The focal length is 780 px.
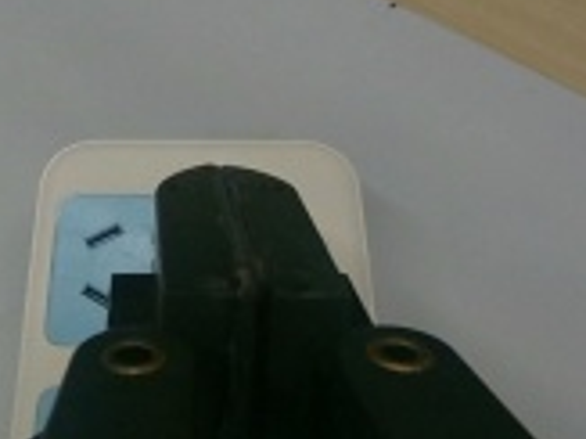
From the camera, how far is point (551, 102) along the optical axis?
0.23m

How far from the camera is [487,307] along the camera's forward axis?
0.20 meters

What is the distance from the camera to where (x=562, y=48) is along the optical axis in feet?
0.87

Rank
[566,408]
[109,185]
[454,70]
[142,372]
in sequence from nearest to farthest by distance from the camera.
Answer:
[142,372], [109,185], [566,408], [454,70]

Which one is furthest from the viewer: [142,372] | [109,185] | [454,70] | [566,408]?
[454,70]

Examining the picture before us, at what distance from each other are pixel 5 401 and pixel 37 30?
111 millimetres

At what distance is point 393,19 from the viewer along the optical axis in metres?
0.24

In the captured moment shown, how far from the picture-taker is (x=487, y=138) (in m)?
0.22

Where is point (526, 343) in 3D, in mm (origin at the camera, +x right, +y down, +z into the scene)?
(52, 28, 192)

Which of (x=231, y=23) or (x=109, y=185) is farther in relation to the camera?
(x=231, y=23)

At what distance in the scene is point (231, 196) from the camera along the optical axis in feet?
0.31

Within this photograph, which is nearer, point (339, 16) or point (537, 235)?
point (537, 235)

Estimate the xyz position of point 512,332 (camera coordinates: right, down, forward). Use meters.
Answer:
(0.049, 0.026, 0.193)

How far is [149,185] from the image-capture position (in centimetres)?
16.7

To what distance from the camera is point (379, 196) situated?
207 millimetres

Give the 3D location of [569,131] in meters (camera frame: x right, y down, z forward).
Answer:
(0.072, -0.024, 0.222)

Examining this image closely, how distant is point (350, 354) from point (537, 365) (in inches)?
5.02

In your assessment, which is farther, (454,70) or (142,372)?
(454,70)

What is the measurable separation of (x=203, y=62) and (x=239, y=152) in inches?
2.29

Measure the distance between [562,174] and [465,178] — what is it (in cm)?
2.5

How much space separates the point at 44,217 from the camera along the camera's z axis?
0.527 ft

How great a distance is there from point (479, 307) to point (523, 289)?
1.2cm

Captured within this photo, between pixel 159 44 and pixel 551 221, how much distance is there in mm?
115
